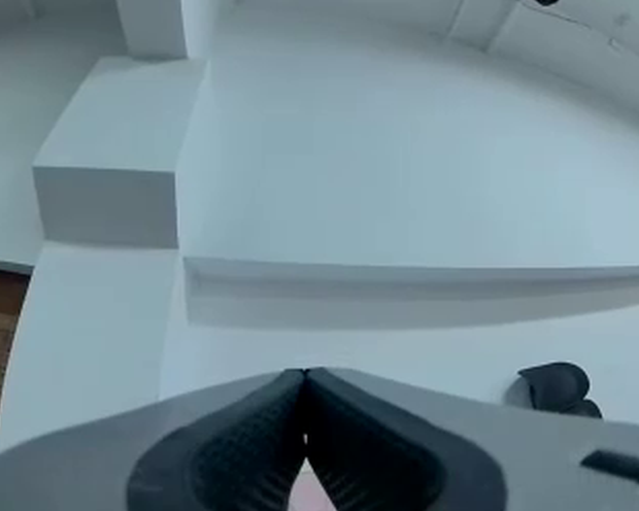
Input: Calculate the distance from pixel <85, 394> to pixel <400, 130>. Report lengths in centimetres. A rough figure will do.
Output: 133 centimetres
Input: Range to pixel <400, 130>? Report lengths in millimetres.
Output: Roughly 1176 millimetres.
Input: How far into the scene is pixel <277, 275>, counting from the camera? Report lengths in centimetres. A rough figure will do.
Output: Maybe 92 centimetres.
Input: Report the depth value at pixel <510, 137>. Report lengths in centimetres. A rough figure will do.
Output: 133 centimetres.
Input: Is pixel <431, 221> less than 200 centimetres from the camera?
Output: yes
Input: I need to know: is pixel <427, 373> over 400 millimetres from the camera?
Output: yes
